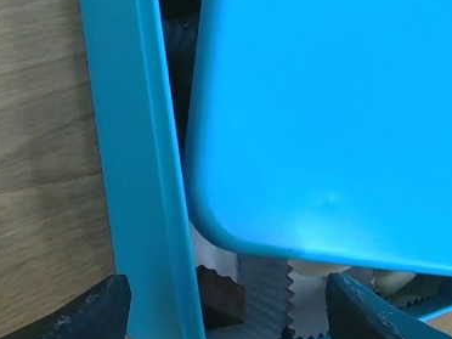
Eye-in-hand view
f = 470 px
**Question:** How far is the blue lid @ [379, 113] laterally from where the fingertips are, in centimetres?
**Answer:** Right: 5.6 cm.

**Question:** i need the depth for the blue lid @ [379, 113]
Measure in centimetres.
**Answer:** 17.0 cm.

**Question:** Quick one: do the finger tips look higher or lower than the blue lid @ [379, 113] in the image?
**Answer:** Lower.

